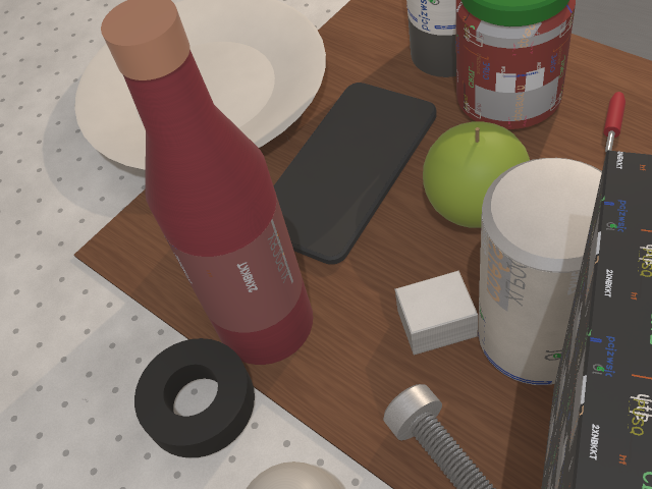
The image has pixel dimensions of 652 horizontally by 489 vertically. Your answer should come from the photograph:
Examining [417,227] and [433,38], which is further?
[433,38]

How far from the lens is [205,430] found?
0.416 meters

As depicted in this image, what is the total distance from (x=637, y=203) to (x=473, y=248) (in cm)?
23.4

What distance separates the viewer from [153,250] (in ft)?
1.709

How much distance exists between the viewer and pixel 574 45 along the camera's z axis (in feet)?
1.895

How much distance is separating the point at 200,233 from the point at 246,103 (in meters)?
0.260

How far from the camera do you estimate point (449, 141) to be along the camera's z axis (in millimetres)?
460

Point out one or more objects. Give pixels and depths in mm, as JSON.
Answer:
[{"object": "can", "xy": [533, 263], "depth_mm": 331}, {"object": "plug", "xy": [614, 118], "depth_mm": 515}, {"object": "bottle", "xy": [210, 189], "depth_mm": 336}, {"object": "block", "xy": [436, 312], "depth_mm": 429}]

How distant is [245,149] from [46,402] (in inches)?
9.04

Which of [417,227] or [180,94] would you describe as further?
[417,227]

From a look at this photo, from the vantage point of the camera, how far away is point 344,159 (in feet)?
1.747

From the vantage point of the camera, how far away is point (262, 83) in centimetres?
59.9

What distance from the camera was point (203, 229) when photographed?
34.7 cm

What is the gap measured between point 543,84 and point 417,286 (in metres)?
0.169

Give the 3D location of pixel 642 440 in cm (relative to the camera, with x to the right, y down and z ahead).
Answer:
(8.5, 5.3, 20.4)

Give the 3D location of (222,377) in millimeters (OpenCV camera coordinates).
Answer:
(-59, 76, 434)

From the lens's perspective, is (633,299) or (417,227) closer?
(633,299)

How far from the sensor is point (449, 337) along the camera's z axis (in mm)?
438
